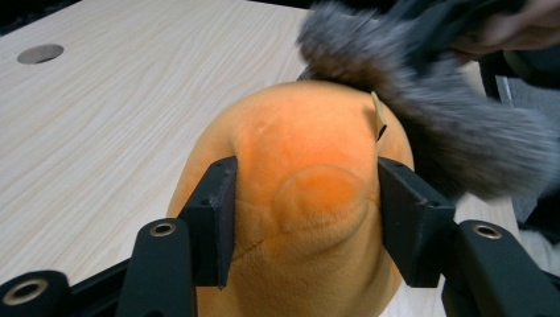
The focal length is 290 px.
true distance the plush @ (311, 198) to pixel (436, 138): 8.5 cm
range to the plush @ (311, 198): 8.2 cm
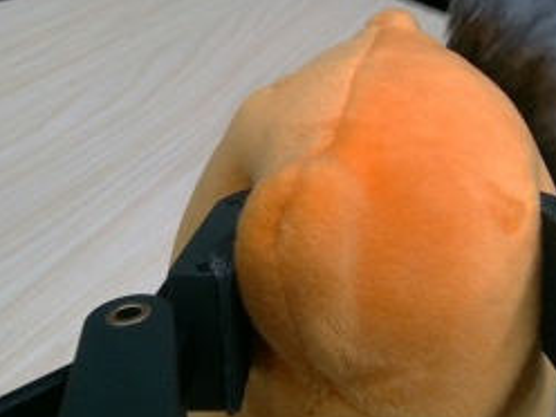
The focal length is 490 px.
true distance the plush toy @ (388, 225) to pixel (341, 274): 1.1 cm
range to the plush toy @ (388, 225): 7.7 cm
